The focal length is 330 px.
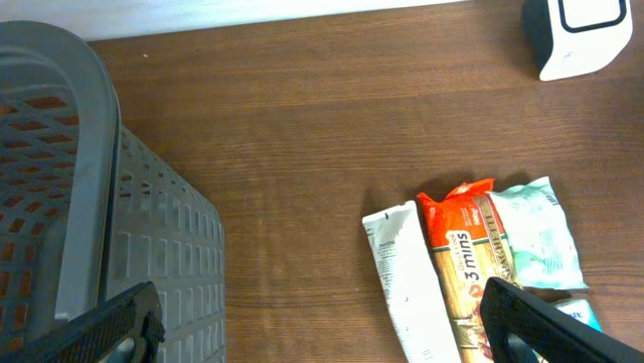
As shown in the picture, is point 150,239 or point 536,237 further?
point 536,237

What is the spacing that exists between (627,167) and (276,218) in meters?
0.441

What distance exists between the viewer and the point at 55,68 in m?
0.167

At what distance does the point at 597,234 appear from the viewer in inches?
15.03

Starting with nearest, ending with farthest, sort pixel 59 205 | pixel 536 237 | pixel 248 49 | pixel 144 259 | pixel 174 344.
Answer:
pixel 144 259 < pixel 174 344 < pixel 536 237 < pixel 59 205 < pixel 248 49

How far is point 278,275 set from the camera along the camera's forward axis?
0.407 meters

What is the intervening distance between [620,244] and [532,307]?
1.401ft

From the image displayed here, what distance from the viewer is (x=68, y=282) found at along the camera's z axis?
134 mm

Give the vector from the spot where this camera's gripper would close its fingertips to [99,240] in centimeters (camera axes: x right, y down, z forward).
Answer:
(-9.8, -0.8, 4.7)

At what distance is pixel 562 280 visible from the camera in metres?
0.347

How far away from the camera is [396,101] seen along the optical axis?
0.451m

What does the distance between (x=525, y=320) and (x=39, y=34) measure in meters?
0.249

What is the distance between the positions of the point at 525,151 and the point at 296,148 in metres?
0.298

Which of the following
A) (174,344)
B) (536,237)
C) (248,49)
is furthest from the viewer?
(248,49)

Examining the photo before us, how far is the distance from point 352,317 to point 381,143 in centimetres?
22.1

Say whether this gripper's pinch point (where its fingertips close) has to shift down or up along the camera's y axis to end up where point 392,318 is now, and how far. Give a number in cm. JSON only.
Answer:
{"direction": "down", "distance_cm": 11.2}

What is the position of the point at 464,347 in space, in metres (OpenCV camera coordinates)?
(0.148, 0.173, 0.342)

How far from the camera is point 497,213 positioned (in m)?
0.361

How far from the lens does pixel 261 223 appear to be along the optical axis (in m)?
0.426

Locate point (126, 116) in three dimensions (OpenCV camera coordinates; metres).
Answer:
(-0.298, -0.099, 0.488)

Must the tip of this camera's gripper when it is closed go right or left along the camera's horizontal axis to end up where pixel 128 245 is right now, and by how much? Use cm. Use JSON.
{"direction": "left", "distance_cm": 11.7}

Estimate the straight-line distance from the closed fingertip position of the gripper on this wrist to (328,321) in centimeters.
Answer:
32.0

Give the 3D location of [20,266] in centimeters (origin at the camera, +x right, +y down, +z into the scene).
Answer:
(-36.2, 10.0, 38.6)

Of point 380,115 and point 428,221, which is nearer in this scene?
point 428,221

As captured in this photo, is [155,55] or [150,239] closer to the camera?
[150,239]

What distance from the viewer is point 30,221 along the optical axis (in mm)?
394

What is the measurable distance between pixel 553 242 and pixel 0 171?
0.567m
